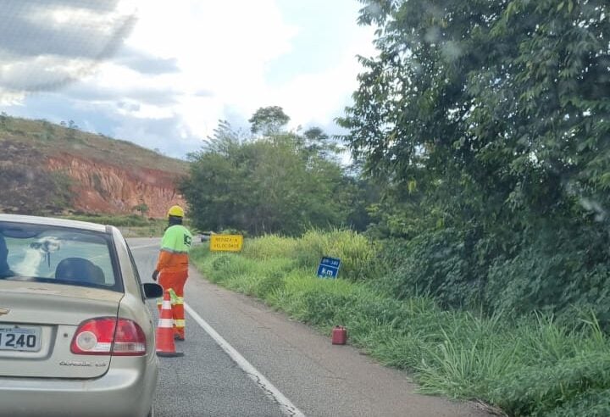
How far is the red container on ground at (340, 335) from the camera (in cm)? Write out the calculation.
Opposite edges: (339, 325), (339, 345)
Physical size ≈ 27.0 cm
Size in the image = 345 − 325 = 20 px
Focal length ≈ 820 px
Distance = focal length × physical size / size in the image = 820 × 27.0 / 20 = 1107.0 cm
